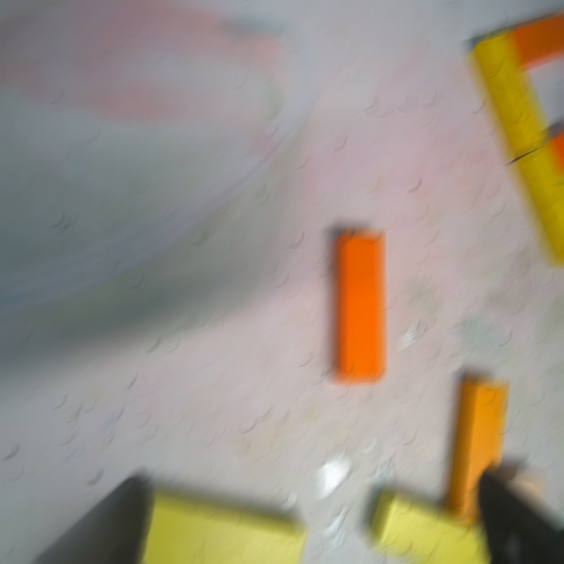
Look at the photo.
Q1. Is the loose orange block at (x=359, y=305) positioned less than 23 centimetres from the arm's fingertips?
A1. Yep.

